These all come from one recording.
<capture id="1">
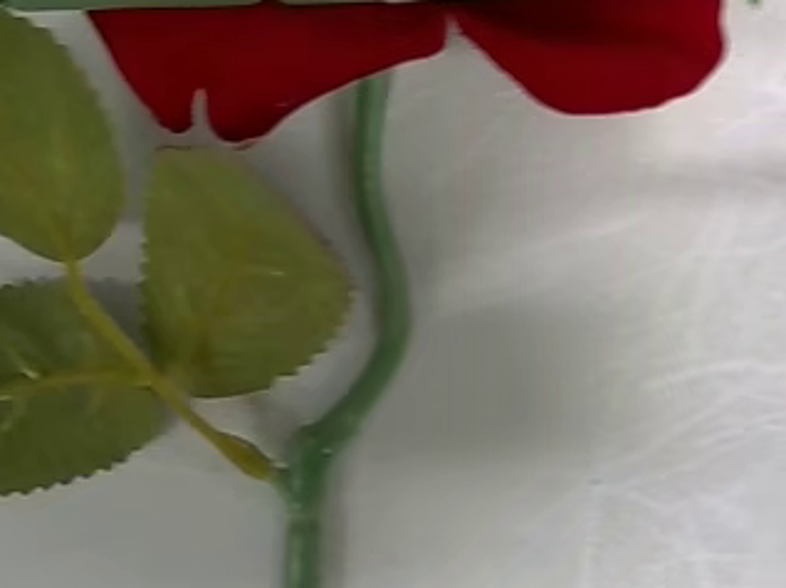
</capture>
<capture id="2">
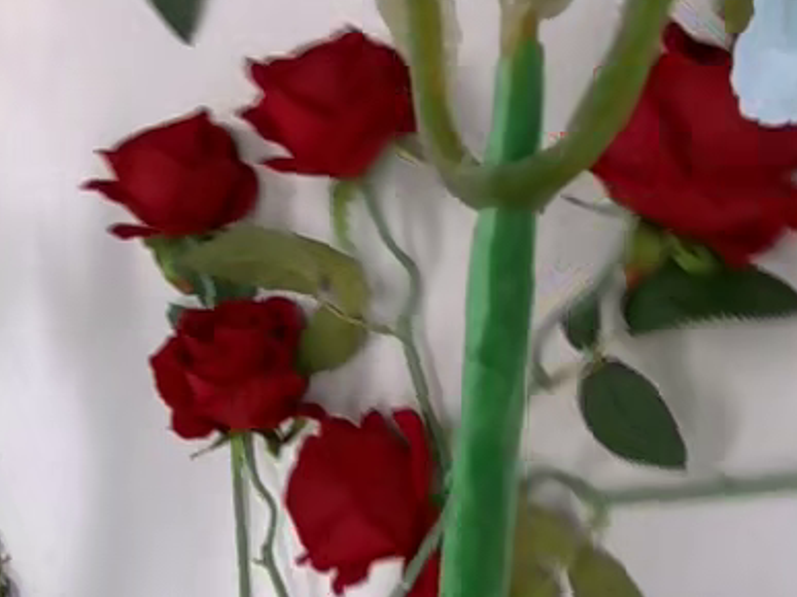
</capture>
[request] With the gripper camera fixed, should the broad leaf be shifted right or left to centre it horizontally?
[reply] left
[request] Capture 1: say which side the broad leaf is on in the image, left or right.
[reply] left
